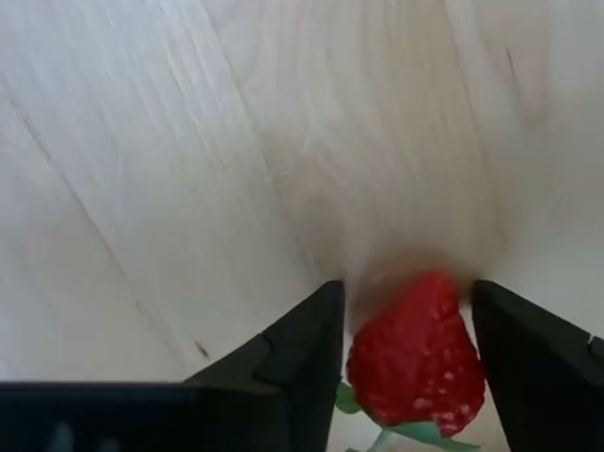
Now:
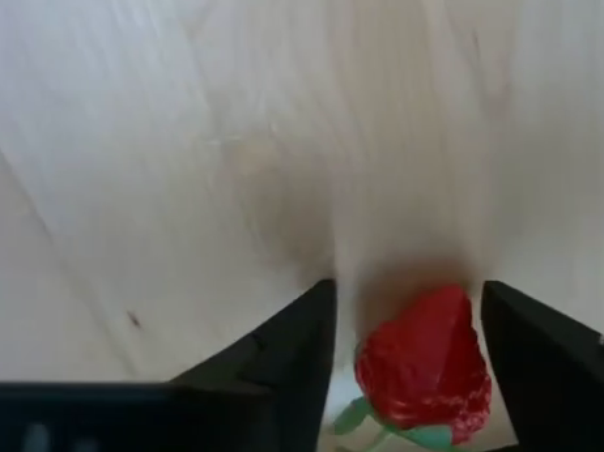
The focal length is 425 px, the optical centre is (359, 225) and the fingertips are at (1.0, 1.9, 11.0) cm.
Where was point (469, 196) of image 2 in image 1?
[509, 204]
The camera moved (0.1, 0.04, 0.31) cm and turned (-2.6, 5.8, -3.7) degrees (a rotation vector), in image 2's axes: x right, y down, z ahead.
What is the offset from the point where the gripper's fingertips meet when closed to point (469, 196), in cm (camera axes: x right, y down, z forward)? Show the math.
Match in image 1: (509, 204)
Lens distortion: small
Without the rotation = (509, 204) rotated by (2.6, -5.8, 3.7) degrees = (464, 194)
Shift in x = 464 - 469 = -5 px, too small to triangulate
Estimated depth ≈ 9.7 cm
Right of the camera = (x - centre x) · depth / focal length = (469 - 359) · 9.7 / 425 = 2.5 cm
Down from the camera = (y - centre y) · depth / focal length = (196 - 225) · 9.7 / 425 = -0.7 cm
Offset = (right, down, depth) - fingertips = (2.5, -0.7, 9.7) - (1.0, 1.9, 11.0) = (1.5, -2.6, -1.3) cm
Would closing now pinch that exact spot? no
